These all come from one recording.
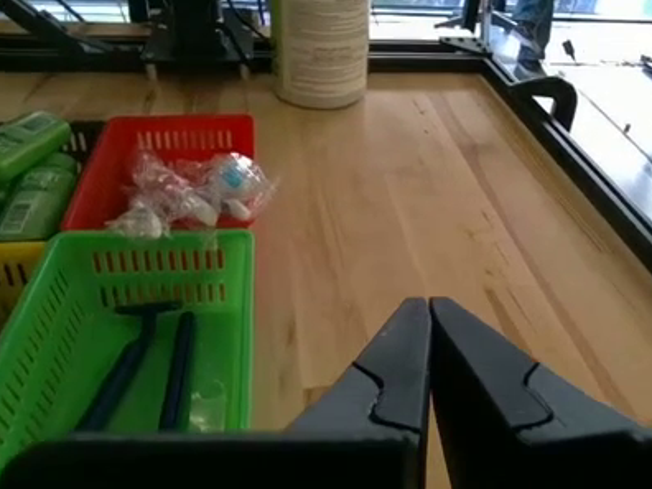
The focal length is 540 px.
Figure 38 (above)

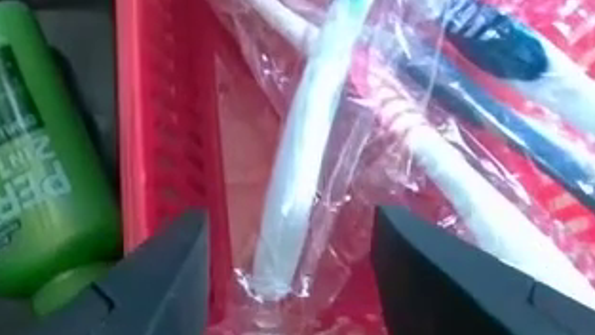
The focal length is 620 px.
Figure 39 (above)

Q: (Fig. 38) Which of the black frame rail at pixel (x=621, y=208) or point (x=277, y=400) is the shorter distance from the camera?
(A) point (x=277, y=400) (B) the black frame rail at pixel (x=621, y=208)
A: (A)
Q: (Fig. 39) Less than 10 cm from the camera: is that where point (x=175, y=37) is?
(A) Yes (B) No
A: (B)
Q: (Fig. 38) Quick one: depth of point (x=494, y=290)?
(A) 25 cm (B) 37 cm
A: (B)
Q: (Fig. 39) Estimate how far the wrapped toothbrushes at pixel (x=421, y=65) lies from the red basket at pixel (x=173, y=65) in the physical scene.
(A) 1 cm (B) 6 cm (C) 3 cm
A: (B)
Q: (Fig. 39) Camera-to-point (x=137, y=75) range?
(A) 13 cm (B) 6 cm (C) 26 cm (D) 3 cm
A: (A)
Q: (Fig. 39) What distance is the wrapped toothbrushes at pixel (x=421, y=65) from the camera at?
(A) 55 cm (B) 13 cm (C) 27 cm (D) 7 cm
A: (B)
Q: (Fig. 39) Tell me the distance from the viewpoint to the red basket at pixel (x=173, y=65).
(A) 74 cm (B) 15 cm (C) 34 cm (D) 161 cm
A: (B)
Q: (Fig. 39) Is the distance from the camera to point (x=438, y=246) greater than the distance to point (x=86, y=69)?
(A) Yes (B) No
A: (B)
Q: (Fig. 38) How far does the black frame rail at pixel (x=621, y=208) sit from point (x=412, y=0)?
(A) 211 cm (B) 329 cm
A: (B)
